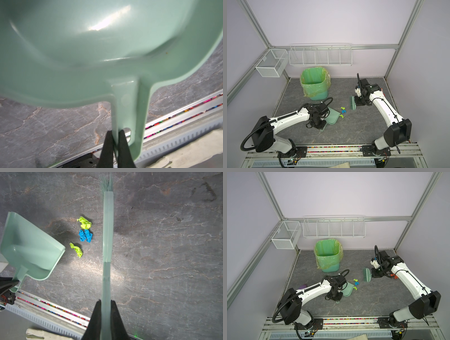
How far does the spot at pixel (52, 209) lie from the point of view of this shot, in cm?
26.1

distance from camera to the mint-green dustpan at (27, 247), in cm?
25.4

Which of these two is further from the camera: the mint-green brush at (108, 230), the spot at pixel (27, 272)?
spot at pixel (27, 272)

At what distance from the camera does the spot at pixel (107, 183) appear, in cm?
22.5

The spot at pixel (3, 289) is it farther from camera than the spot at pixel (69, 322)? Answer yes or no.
no

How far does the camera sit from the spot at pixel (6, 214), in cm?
28.8

